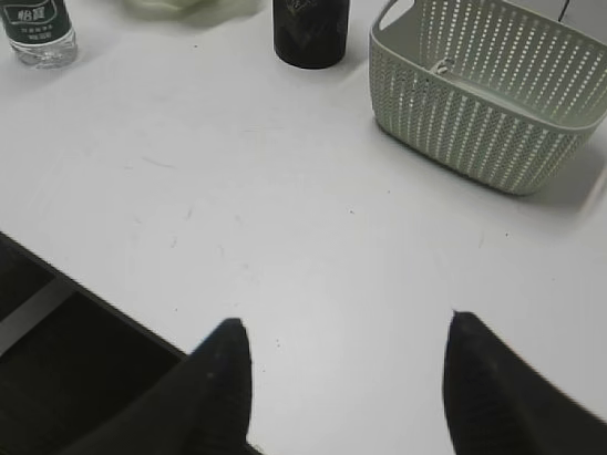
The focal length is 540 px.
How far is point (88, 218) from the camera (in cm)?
41.2
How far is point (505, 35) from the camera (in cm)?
51.7
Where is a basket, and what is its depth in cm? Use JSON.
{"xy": [491, 88], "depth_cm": 55.4}
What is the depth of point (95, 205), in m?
0.42
